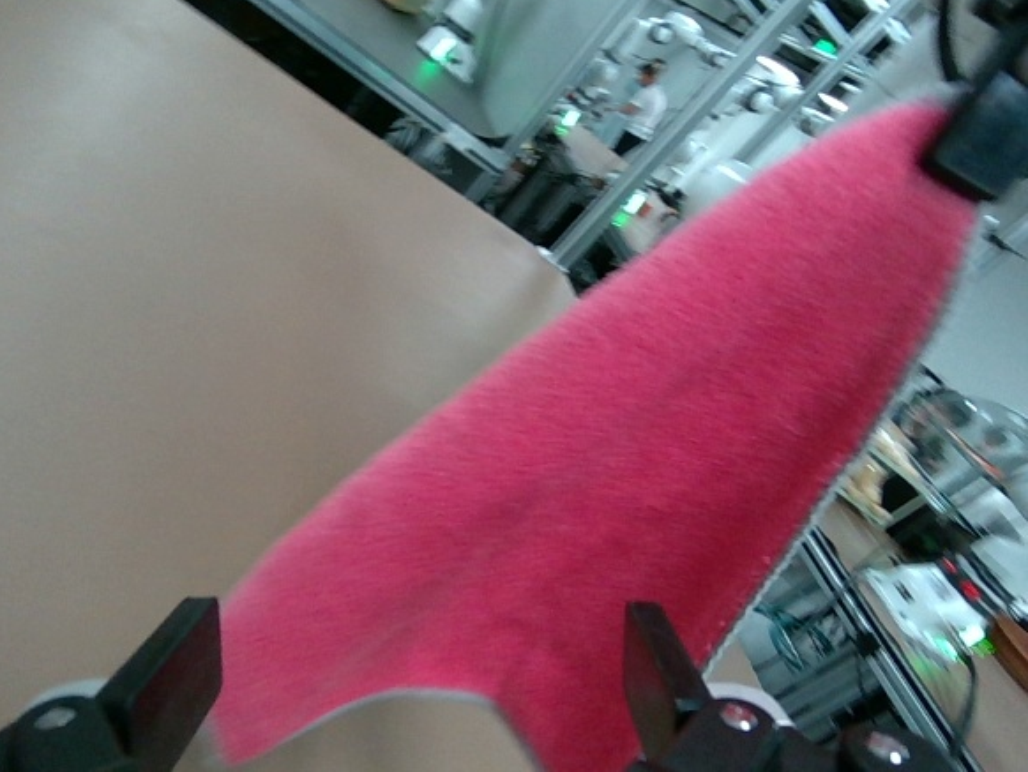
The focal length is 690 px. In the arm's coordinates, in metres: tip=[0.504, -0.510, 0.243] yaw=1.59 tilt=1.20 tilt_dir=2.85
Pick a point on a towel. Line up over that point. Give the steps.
Towel: pixel (649, 453)
Going straight down, the gripper lands: below the image
Offset right in the image ≈ 0.054 m
Offset up in the image ≈ 0.059 m
Image right, in the arm's axes = (cos(yaw), sin(yaw)) = (cos(1.59), sin(1.59)) = (-0.019, 1.000)
Image up, in the arm's axes = (-sin(yaw), cos(yaw)) = (-1.000, -0.019)
Move = offset right · image right + offset up · image up = 0.054 · (-0.019, 1.000) + 0.059 · (-1.000, -0.019) = (-0.060, 0.053) m
New position = tip + move = (0.504, -0.510) + (-0.060, 0.053) = (0.444, -0.457) m
Distance to move = √((-0.060)² + 0.053²) = 0.080 m
Lined up before moving (within 0.02 m)? 0.080 ≥ 0.02, so no
